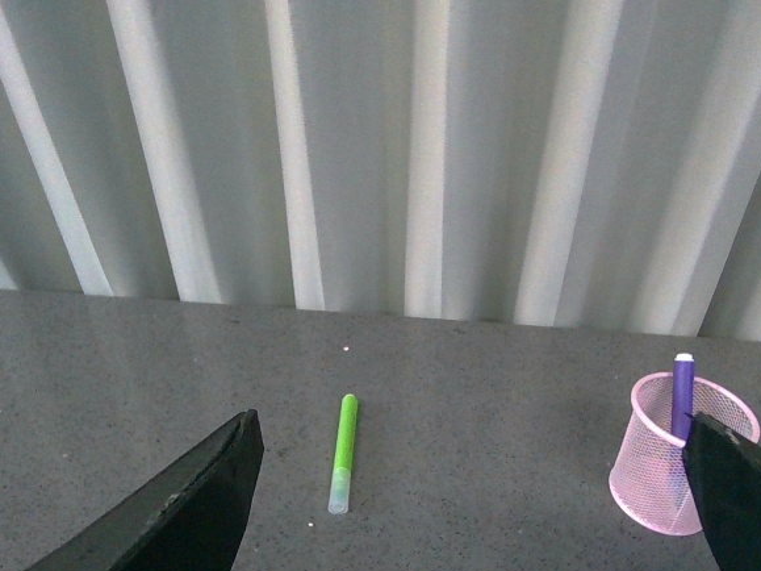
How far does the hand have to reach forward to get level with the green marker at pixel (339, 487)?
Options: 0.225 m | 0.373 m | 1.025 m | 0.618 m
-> 0.225 m
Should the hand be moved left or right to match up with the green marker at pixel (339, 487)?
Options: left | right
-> left
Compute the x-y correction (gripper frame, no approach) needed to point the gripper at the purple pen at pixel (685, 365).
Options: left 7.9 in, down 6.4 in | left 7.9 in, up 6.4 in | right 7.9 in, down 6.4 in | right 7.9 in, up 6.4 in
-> right 7.9 in, down 6.4 in
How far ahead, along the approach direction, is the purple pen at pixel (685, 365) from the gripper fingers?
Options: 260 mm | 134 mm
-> 260 mm
